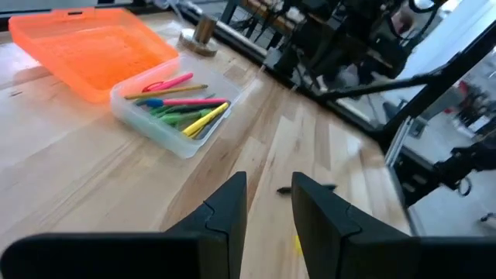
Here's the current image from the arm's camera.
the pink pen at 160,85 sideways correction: 15.4 centimeters left
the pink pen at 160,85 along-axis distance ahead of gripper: 31.0 centimeters
